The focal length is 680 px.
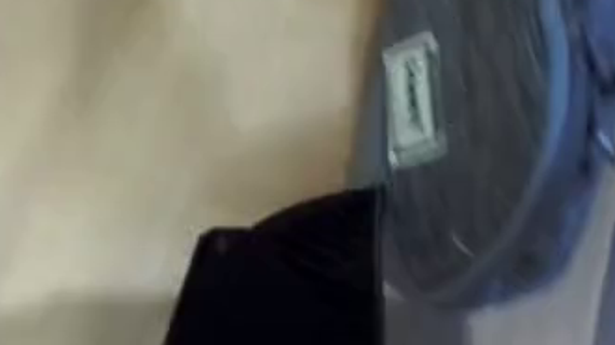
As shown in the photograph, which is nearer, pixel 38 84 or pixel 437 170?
pixel 437 170

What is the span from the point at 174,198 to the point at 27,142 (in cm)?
4.9

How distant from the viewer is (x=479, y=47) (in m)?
0.180

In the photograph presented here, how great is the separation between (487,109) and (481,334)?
87 mm

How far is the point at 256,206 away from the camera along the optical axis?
0.747 ft

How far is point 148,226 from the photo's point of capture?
0.223 metres

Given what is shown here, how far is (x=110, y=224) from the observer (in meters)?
0.222

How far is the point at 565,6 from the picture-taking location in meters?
0.173

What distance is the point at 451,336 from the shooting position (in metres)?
0.221

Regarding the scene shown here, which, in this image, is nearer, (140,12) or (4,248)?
(4,248)

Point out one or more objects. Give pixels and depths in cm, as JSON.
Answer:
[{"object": "bag", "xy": [478, 88], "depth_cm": 17.5}]

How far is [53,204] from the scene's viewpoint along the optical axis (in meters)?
0.222

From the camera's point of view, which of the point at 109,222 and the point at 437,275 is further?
the point at 109,222

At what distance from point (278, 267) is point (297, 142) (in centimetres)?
8.9

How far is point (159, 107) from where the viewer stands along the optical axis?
23.5 cm

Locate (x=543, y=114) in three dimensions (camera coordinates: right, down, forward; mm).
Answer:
(58, -14, 161)

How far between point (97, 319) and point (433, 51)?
128 mm

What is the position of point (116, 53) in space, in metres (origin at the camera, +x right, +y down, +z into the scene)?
(-0.064, -0.041, 0.239)
